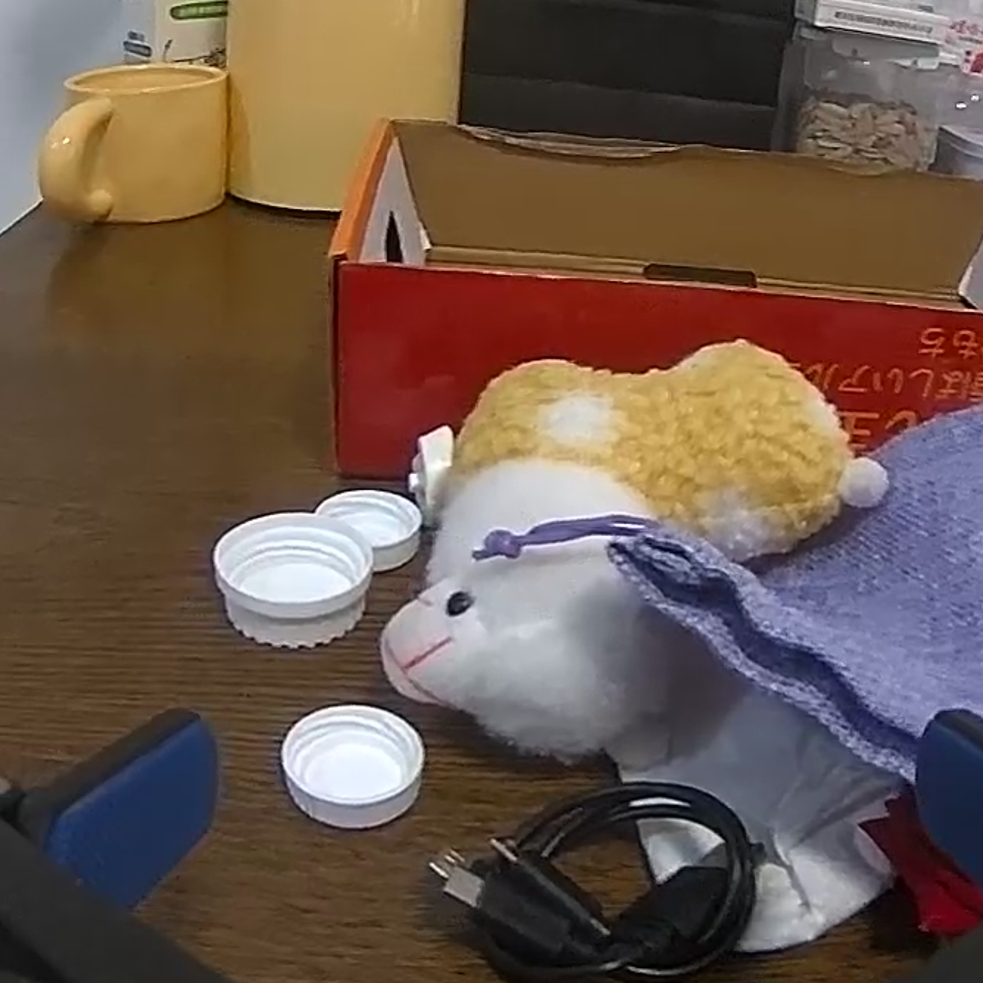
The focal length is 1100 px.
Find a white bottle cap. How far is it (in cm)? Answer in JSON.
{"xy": [350, 764], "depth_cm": 22.5}
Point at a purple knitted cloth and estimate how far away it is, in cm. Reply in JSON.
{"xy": [907, 611], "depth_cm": 25.7}
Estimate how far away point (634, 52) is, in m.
0.71
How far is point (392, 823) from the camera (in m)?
0.22
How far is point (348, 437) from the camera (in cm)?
33.3
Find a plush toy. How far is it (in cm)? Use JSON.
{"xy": [521, 632], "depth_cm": 21.9}
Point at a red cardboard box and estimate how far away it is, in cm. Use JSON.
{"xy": [677, 225], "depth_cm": 54.2}
